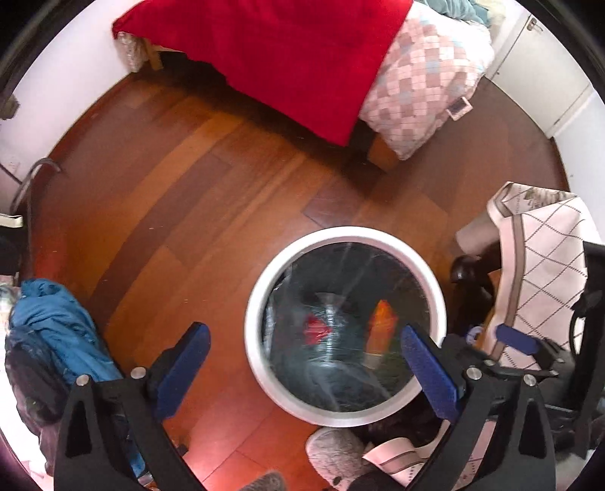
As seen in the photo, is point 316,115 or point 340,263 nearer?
point 340,263

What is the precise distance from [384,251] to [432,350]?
0.220 m

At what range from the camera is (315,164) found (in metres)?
0.632

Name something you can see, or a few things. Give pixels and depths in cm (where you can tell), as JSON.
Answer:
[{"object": "red blanket", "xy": [284, 49]}, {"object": "crumpled blue garment", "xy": [49, 321]}, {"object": "pink checked quilt", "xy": [416, 87], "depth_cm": 30.4}]

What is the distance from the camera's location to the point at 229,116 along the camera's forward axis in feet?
2.212

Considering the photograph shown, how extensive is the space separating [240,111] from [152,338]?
2.525 ft

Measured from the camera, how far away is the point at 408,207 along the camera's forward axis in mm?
615

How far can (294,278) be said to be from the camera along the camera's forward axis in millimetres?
327

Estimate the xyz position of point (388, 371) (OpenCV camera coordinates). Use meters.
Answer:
(0.130, 0.176, 0.305)

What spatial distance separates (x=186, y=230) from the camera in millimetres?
555

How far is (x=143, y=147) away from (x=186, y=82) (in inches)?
16.58

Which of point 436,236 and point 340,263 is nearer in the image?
point 340,263

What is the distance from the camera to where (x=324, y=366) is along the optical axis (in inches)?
16.93

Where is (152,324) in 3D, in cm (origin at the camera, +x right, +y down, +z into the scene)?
(-38.5, 17.4, 48.1)

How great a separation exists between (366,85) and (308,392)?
56.1cm

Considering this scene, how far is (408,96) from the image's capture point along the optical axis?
32.8cm

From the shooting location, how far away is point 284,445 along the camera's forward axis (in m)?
0.424

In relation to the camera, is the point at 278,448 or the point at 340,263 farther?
the point at 278,448
